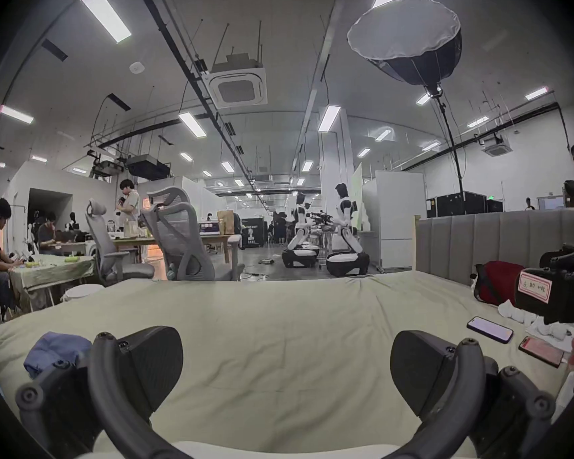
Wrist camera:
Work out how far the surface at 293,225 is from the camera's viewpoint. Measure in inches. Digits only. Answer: 166
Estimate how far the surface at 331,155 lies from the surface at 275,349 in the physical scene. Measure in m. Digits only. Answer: 6.21
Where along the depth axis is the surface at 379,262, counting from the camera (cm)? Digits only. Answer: 298
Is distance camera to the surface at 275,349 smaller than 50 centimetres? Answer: Yep
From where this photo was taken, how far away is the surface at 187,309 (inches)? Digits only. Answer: 24
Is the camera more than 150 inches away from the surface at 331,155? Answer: Yep
